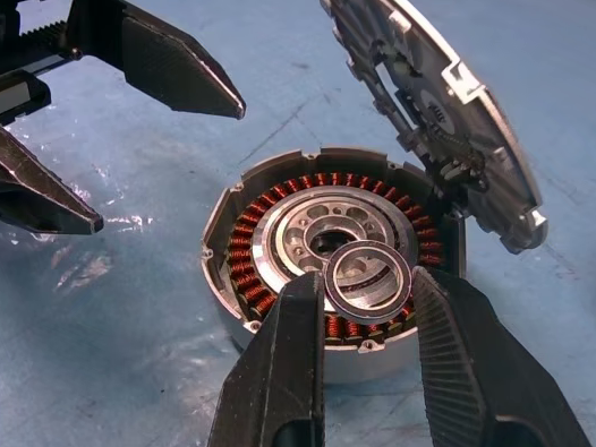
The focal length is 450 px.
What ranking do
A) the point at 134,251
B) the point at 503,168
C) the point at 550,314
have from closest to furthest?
the point at 503,168, the point at 550,314, the point at 134,251

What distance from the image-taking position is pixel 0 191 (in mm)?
108

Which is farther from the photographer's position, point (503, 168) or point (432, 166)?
point (432, 166)

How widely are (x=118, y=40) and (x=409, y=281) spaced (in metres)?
0.13

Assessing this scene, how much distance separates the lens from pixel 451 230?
6.22 inches

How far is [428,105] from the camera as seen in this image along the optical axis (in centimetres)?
12.3

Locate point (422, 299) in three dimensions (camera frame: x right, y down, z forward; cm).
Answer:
(2.6, 1.6, 9.2)

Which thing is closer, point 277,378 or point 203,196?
point 277,378

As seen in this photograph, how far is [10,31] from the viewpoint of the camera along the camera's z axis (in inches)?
5.73

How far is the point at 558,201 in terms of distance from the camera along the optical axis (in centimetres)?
20.3

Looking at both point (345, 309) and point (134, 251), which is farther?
point (134, 251)

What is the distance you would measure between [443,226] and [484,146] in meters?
0.06

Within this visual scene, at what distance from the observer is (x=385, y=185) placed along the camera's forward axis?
17.9 cm

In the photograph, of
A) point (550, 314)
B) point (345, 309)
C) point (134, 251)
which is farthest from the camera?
point (134, 251)

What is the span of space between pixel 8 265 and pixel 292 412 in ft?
0.58

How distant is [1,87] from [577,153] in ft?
0.83

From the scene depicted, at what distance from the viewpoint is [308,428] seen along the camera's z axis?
60mm

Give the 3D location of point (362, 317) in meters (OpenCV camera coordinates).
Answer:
(0.019, 0.028, 0.131)

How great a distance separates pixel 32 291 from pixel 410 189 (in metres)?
0.16

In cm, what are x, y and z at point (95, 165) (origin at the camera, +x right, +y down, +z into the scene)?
(-10.3, -3.0, 23.3)

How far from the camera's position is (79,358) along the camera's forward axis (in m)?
0.16

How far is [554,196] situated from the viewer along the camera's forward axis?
20.5 cm

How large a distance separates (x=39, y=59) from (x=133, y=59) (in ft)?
0.10
